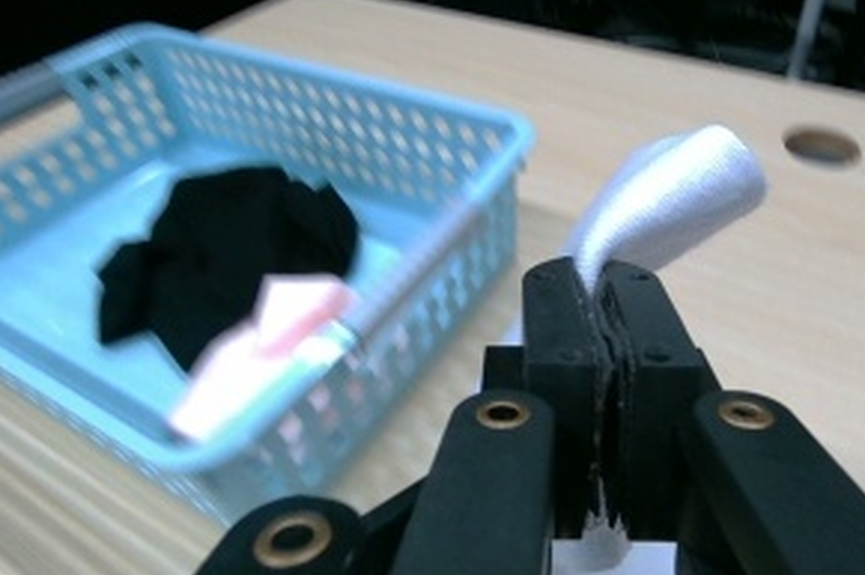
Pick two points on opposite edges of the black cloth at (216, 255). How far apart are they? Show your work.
True span ~ 13.5 cm
Opposite edges: (99, 326), (329, 187)
Span in the image = sqrt((329 - 99)**2 + (326 - 187)**2) = 269 px
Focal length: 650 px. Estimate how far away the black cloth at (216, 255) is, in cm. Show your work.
Distance from the camera = focal length * true span / span in the image = 650 * 13.5 / 269 = 32.6 cm
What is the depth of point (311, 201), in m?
0.36
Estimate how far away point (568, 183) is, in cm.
41.3
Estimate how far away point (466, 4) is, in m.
1.60
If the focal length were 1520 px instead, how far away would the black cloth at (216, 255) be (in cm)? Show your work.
Distance from the camera = focal length * true span / span in the image = 1520 * 13.5 / 269 = 76.3 cm
